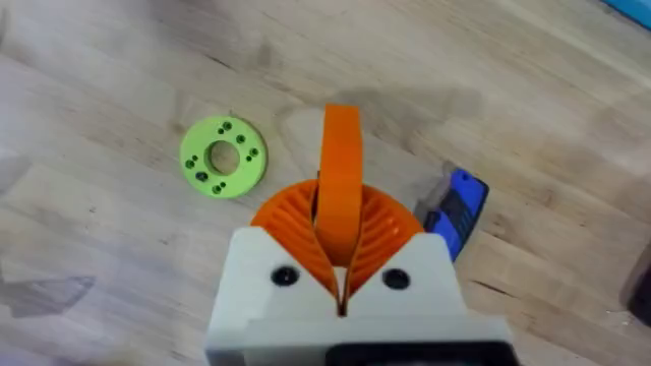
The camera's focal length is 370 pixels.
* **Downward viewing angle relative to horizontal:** 80 deg
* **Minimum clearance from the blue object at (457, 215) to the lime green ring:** 18 cm
